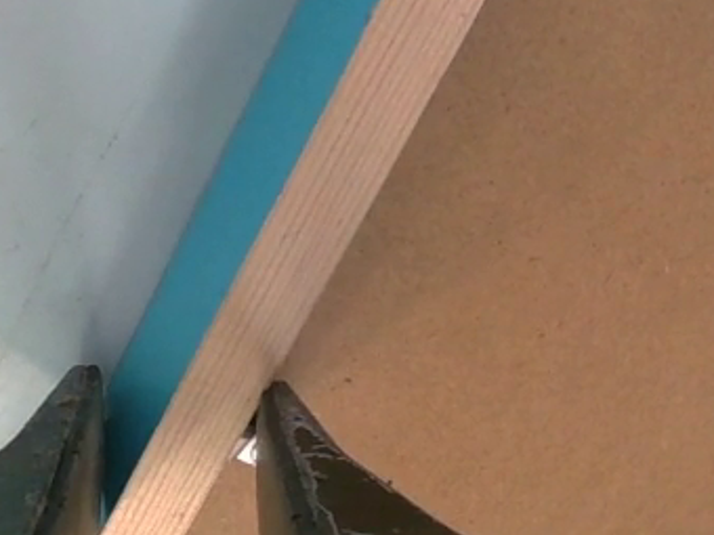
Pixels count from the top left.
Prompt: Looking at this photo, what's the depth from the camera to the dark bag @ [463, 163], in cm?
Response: Dark bag not found

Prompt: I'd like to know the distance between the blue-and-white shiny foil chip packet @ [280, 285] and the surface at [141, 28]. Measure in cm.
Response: Not found

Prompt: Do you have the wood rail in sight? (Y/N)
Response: Y

